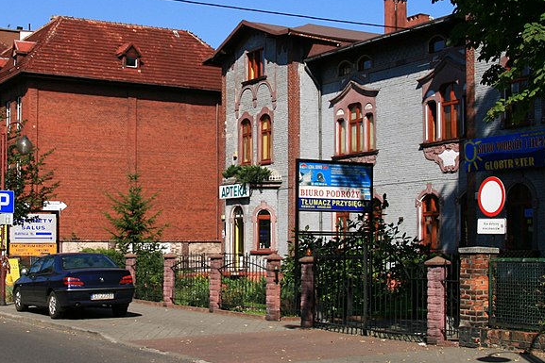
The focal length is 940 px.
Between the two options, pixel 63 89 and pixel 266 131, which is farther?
pixel 63 89

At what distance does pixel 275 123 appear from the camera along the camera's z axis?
36934 mm

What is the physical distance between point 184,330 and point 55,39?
29.9 meters

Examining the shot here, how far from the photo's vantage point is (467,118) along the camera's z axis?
96.7ft

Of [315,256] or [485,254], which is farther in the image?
[315,256]

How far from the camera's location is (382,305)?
1779cm

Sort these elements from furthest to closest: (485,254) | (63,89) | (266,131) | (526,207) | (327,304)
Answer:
(63,89) > (266,131) > (526,207) > (327,304) > (485,254)

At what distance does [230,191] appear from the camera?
38392 millimetres

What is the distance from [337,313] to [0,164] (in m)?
17.0

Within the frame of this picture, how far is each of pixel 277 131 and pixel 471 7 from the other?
66.9ft

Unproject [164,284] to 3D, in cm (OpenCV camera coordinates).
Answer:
(-283, 270, 2469)

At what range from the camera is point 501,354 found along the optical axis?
47.2 ft

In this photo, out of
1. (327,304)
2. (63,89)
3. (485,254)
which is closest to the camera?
(485,254)

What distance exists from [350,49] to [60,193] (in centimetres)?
1726

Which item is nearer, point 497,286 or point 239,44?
point 497,286

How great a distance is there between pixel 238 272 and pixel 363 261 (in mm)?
6237

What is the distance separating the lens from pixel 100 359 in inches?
577

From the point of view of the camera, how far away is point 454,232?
29829mm

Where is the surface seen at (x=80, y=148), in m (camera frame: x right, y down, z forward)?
(-9.27, -1.58, 44.82)

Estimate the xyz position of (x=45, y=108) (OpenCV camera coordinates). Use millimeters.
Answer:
(-10774, -3439, 43814)

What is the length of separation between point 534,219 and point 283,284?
9647mm

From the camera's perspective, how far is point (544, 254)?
1071 inches

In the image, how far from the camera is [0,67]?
48696mm
